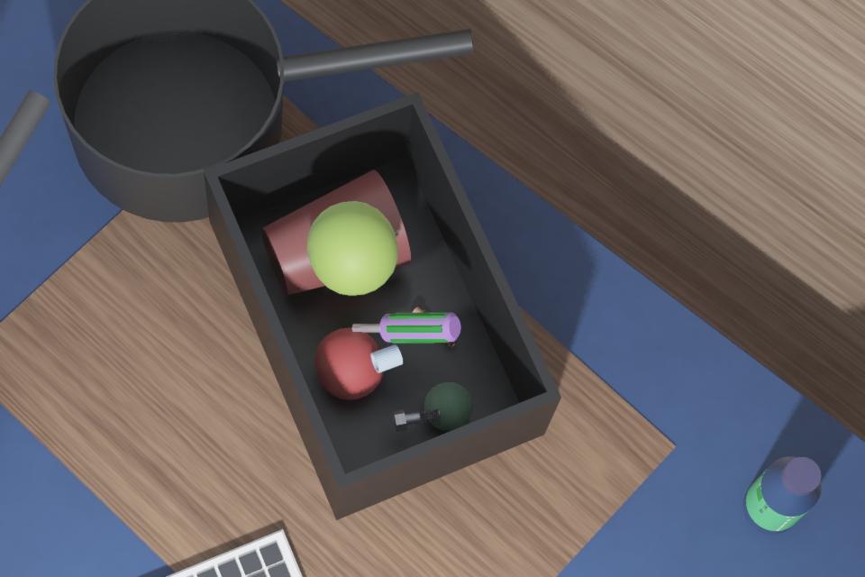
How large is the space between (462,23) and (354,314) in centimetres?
37.2

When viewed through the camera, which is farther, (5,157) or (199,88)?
(199,88)

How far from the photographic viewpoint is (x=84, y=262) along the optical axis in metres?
1.769

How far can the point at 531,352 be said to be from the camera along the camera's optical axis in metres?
1.642

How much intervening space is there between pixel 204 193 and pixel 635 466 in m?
0.452

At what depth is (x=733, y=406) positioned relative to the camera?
176.7 cm

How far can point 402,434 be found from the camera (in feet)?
5.685

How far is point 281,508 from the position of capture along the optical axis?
1707 mm

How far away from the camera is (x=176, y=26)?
183.6 centimetres

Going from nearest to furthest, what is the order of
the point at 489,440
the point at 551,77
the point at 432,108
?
the point at 489,440 < the point at 551,77 < the point at 432,108

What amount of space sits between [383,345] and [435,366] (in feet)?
0.165

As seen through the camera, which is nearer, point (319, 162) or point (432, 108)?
point (319, 162)

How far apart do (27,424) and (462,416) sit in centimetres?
38.1

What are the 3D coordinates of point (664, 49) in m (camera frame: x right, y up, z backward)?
(0.206, 0.212, -1.743)

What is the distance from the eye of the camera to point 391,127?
5.707 feet

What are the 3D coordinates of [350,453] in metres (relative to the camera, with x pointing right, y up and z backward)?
(-0.072, -0.144, -1.724)

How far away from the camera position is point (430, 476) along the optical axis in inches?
67.01
